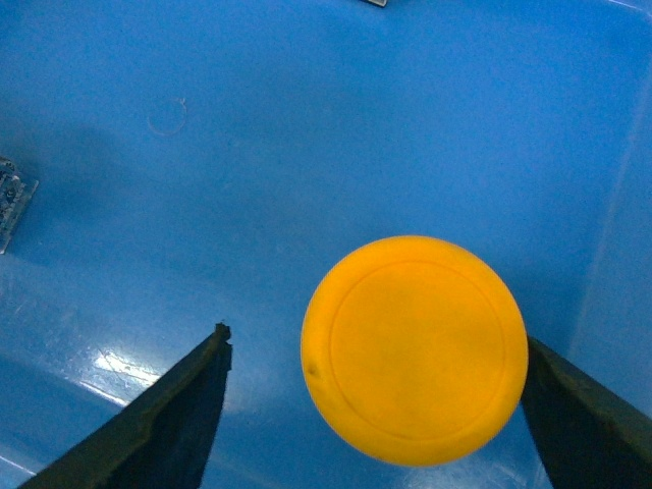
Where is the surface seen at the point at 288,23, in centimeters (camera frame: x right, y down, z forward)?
(-1.8, -9.5, 16.7)

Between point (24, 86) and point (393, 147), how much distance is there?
0.156m

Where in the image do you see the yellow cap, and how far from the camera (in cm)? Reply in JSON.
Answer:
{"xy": [415, 349], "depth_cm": 6.8}

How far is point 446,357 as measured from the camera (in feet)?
0.220

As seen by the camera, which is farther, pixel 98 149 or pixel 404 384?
pixel 98 149

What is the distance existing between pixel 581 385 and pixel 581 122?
0.366 ft

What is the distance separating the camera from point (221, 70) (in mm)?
165

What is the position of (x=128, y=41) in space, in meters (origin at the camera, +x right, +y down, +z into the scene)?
(-0.086, -0.091, 0.171)

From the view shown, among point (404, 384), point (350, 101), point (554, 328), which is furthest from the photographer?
point (350, 101)

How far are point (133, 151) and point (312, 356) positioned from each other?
0.131m

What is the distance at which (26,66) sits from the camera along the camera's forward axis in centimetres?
17.2

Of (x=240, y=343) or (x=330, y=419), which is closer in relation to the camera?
(x=330, y=419)

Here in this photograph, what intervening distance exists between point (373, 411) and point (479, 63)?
0.473 feet

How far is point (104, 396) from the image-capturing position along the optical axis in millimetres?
141

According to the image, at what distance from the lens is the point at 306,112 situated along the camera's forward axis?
15.8 cm

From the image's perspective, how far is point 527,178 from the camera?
14.7 centimetres

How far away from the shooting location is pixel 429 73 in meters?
0.158

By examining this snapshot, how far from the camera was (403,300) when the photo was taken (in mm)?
69
